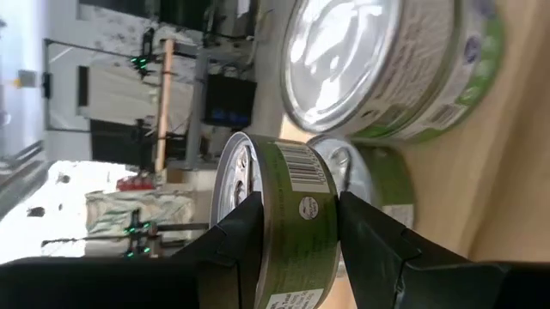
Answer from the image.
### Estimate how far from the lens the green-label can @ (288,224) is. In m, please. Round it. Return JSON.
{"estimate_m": 0.1}

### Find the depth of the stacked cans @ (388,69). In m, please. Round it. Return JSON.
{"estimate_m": 0.1}

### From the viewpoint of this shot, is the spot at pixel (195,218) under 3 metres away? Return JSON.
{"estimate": false}

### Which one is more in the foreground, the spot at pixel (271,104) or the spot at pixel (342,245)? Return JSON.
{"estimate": "spot at pixel (342,245)"}

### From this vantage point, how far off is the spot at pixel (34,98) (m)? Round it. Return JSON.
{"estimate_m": 3.2}

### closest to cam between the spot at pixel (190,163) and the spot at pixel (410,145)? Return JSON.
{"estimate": "spot at pixel (410,145)"}

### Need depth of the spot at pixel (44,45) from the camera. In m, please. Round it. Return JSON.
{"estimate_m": 3.0}

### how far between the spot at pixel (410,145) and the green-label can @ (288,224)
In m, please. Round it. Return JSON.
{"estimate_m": 0.1}

